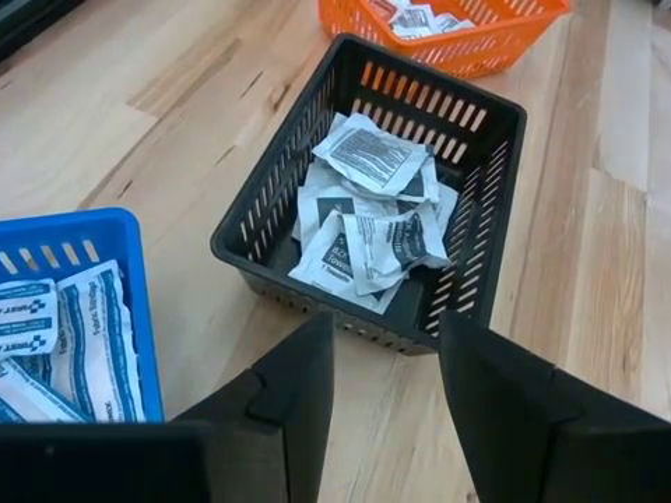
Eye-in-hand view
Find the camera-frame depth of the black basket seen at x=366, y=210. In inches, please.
9.8 inches

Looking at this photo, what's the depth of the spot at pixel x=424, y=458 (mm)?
205 millimetres

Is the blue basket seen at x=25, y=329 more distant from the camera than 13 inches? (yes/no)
no

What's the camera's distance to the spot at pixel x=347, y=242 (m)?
0.228 metres

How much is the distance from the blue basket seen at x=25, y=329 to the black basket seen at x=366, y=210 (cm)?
16.4 centimetres

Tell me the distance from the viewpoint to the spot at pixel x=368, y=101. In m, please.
0.276 metres

